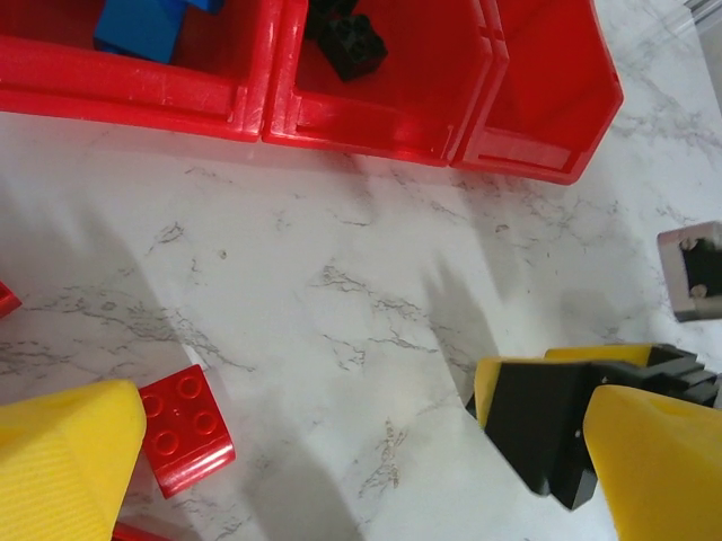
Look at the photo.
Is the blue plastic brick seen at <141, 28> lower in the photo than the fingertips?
no
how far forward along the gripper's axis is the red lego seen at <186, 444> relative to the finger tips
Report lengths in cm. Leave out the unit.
5.0
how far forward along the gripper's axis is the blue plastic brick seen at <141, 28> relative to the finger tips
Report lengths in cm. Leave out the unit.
16.1
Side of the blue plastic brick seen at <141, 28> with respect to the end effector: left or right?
left
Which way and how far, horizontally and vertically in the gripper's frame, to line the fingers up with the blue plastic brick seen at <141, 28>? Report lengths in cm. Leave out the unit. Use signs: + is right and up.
[-10.5, 7.0]
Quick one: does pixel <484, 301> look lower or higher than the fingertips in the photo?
higher
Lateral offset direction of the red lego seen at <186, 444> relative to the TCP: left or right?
left
